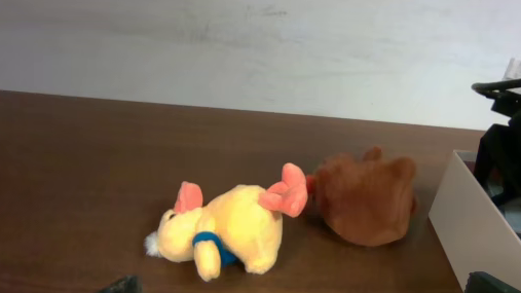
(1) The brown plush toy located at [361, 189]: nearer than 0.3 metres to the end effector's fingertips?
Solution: yep
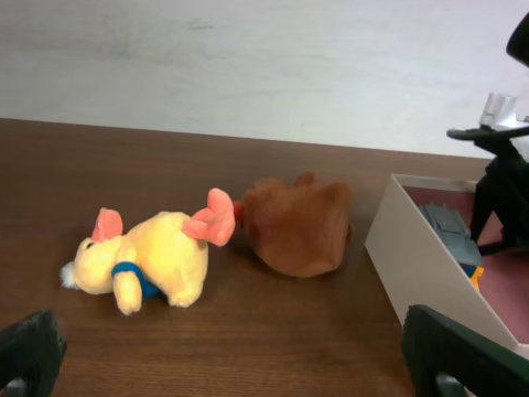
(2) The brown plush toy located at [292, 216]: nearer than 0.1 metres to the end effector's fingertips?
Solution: nope
